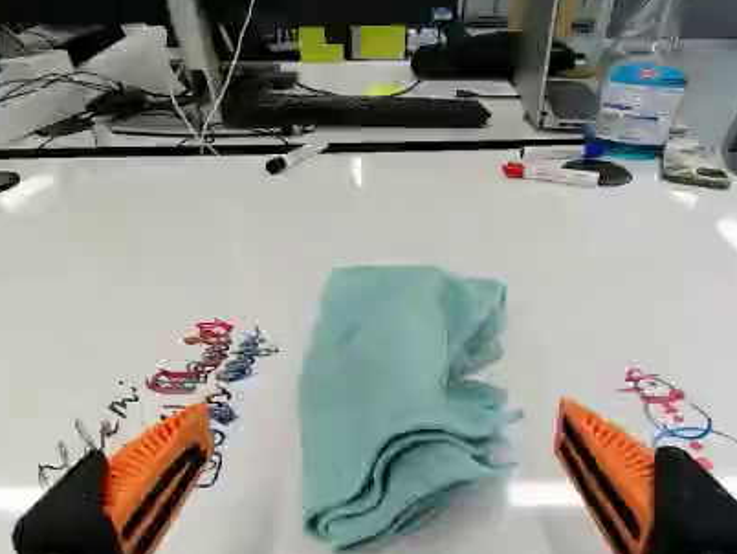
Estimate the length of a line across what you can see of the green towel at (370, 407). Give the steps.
Actual span: about 12.8 cm
Edge pixels: (299, 407), (503, 407)
Span in pixels = 503 - 299 = 204 px
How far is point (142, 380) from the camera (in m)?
0.317
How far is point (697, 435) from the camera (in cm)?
27.9
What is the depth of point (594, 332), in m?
0.355
